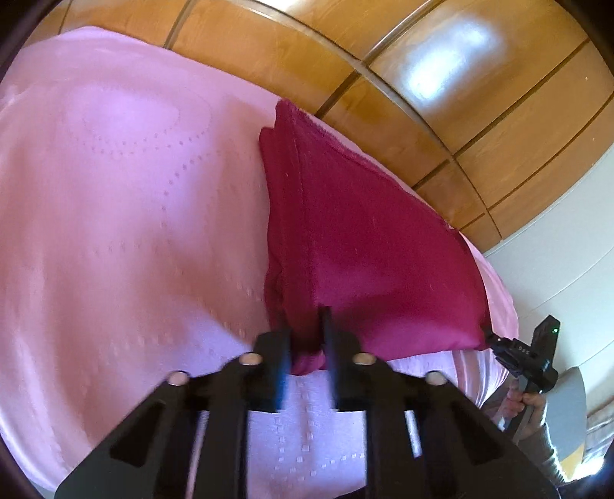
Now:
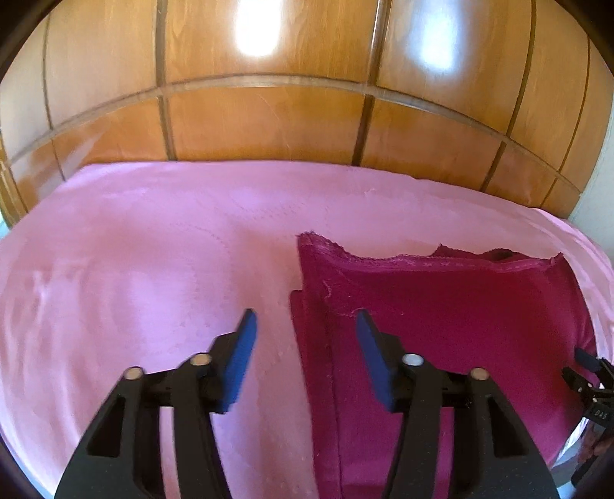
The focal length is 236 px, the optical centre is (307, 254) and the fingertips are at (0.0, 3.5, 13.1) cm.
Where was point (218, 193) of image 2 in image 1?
[207, 79]
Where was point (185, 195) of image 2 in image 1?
[177, 69]
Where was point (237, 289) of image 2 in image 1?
[214, 132]
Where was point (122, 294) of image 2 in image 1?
[101, 103]
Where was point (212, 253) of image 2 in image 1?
[197, 105]
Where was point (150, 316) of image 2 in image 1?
[124, 123]
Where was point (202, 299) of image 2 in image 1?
[180, 127]
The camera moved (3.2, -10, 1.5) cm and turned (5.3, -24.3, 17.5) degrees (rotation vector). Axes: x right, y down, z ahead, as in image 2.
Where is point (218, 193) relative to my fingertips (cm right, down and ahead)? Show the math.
In image 1: (207, 79)
Lens distortion: too large to triangulate
Depth ≈ 29.2 cm
Right of the camera ≈ -11.9 cm
Down from the camera ≈ -8.1 cm
Offset = (right, down, depth) - fingertips = (-11.9, -8.1, 29.2) - (0.0, 3.5, 13.1) = (-11.9, -11.6, 16.1) cm
Between the fingers? no
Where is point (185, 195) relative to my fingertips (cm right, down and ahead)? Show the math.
In image 1: (177, 69)
Lens distortion: too large to triangulate
Depth ≈ 28.4 cm
Right of the camera ≈ -16.8 cm
Down from the camera ≈ -8.0 cm
Offset = (right, down, depth) - fingertips = (-16.8, -8.0, 28.4) - (0.0, 3.5, 13.1) = (-16.8, -11.5, 15.3) cm
Between the fingers? no
